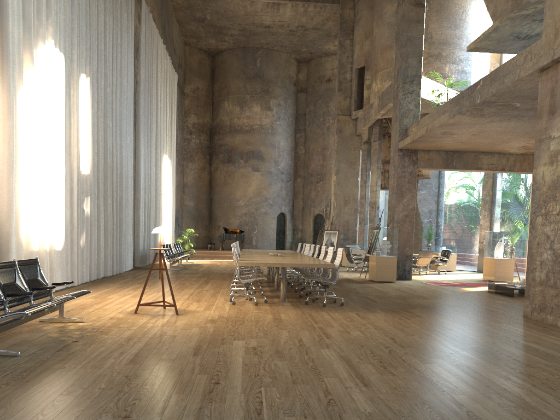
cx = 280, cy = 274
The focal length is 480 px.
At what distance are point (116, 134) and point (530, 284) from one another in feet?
34.1

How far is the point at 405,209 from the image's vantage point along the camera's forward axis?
559 inches

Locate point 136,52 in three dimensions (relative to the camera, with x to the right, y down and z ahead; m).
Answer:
(-4.57, -7.11, 15.34)

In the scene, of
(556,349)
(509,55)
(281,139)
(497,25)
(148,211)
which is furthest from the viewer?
(509,55)

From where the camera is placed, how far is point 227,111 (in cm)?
2716

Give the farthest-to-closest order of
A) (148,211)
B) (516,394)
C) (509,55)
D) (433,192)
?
(509,55) > (433,192) > (148,211) > (516,394)

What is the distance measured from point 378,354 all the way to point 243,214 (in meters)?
22.8

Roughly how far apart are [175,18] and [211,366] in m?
23.2

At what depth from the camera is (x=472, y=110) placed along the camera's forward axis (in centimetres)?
971

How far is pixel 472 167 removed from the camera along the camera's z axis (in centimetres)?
1424

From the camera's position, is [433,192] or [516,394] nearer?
[516,394]

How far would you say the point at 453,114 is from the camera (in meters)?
10.3

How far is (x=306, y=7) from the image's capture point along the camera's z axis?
2177cm

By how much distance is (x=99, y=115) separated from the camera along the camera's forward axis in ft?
36.1

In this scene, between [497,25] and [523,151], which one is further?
[523,151]

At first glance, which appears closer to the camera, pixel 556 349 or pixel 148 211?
pixel 556 349

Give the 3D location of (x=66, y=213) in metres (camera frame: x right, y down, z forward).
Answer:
(-4.12, -1.20, 9.29)

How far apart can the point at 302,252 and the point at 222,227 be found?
1231 centimetres

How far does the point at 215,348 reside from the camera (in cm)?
504

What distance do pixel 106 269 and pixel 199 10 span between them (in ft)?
52.5

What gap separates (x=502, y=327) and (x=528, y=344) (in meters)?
1.11

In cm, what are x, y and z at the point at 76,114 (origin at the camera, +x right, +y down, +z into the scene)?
(-401, -318, 949)

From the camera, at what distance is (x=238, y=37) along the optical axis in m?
25.2
